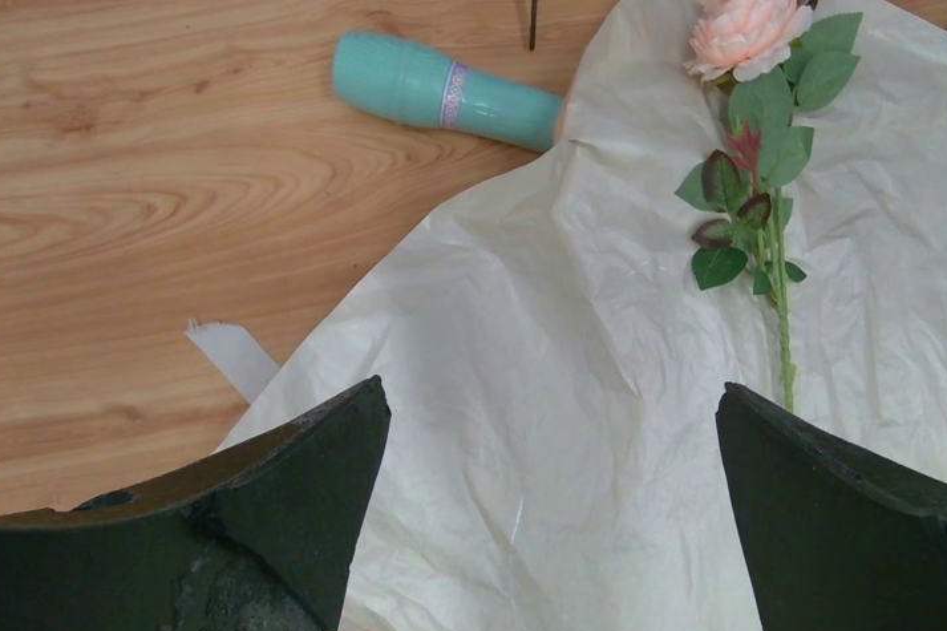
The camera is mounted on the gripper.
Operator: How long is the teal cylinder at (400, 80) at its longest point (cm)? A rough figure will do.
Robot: 12
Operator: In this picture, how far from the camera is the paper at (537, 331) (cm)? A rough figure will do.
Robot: 31
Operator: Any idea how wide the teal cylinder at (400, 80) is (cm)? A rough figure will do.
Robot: 4
